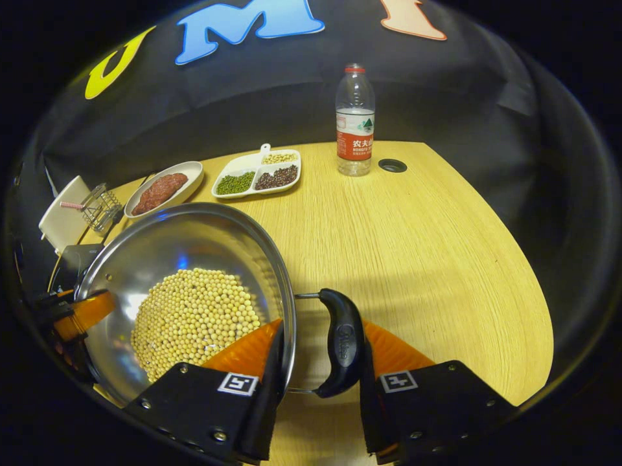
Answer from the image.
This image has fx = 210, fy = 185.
[request] Checking: how far is point (352, 127) from the table @ (416, 246)? Tell me briefly.
[reply] The distance is about 20.9 centimetres.
[request] Guess how far the table @ (416, 246) is from the lens. Tell me briefly.
[reply] Looks like 21.4 centimetres.
[request] Can you tell if point (456, 330) is closer to the camera than point (177, 312)?
[reply] yes
[request] Which is nearer in depth, point (387, 102) or point (197, 276)? Tell me briefly.
[reply] The closer one is point (197, 276).
[request] How far is point (309, 301) located from point (462, 272)? Tell me briefly.
[reply] About 16.6 centimetres.
[request] I want to know how far point (309, 301) is from the camera. Tell me briefly.
[reply] The camera is 18.7 centimetres from point (309, 301).
[request] From this vantage point, how far off is point (462, 272)? Tell me briefly.
[reply] It's about 17.8 centimetres away.
[request] How far does point (352, 127) lie from the point of view of this shot? Tell me briefly.
[reply] 26.8 centimetres or so.
